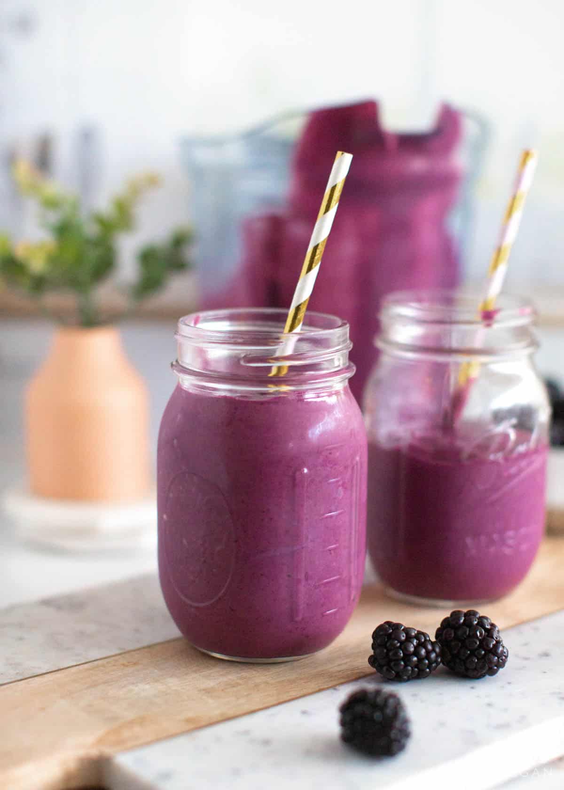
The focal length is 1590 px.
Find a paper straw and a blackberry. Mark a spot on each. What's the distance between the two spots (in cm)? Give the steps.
Paper straw: at (497, 269), depth ≈ 64.2 cm
Blackberry: at (403, 652), depth ≈ 58.7 cm
Difference in the image plane ≈ 15.2 cm
Depth difference = 64.2 - 58.7 = 5.5 cm
Distance = sqrt(difference in the image plane^2 + depth difference^2) = sqrt(15.2^2 + 5.5^2) = 16.2 cm
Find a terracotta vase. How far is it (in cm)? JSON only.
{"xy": [87, 421], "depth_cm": 78.5}
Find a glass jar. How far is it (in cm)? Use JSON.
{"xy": [262, 486], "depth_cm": 58.1}
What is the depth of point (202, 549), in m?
0.595
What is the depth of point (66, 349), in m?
0.792
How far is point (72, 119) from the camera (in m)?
0.921
